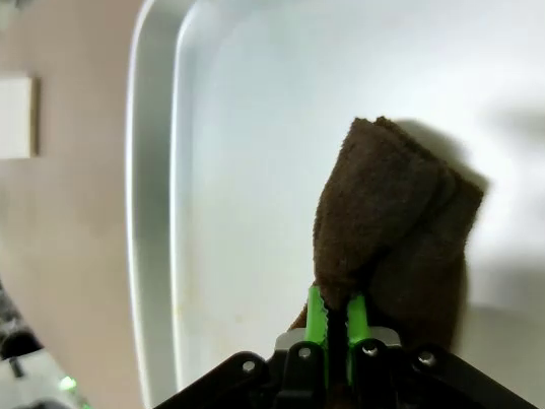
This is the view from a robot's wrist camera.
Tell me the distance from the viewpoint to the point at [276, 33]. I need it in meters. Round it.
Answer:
Looks like 0.18 meters.
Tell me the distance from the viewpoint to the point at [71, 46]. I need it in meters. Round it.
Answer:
Looks like 0.32 meters.
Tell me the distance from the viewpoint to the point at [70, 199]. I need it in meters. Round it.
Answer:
Looks like 0.35 meters.
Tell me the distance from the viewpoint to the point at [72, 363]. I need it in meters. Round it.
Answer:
Looks like 0.44 meters.
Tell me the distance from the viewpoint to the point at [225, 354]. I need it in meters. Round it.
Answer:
Looks like 0.23 meters.
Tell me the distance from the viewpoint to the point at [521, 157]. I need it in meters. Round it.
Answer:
Looks like 0.12 meters.
